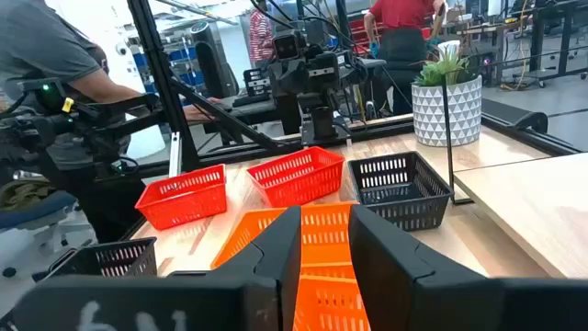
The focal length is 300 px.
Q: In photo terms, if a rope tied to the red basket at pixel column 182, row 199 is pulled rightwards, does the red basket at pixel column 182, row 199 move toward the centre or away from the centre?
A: Toward the centre
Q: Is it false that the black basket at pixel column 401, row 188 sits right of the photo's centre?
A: No
